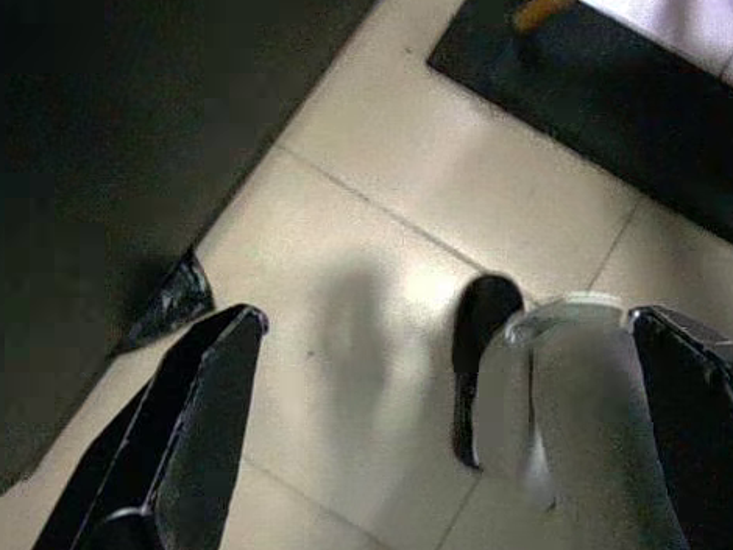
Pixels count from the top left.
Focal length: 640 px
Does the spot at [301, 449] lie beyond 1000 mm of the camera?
no
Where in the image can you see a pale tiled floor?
[420, 184]
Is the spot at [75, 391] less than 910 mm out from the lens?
yes
